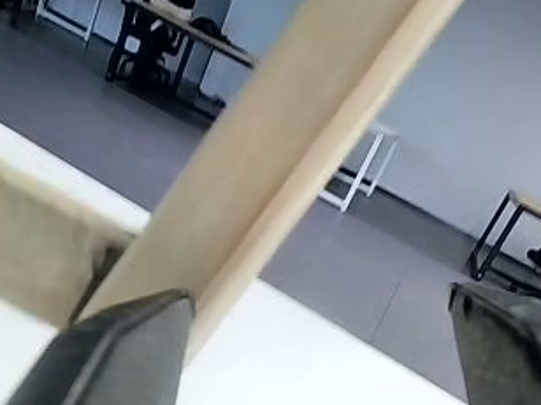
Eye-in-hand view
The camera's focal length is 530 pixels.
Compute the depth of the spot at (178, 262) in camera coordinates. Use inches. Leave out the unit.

4.4

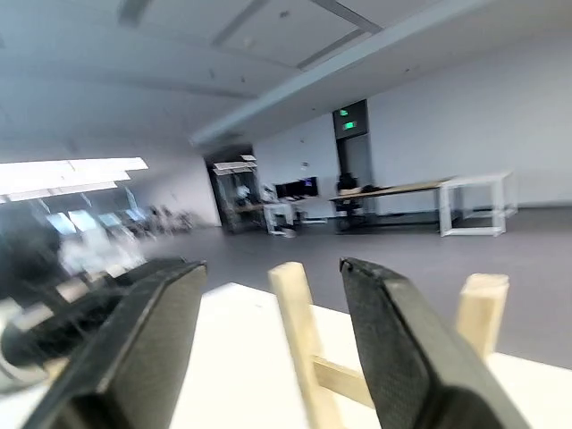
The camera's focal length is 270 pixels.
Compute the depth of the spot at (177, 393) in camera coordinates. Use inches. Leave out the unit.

2.9

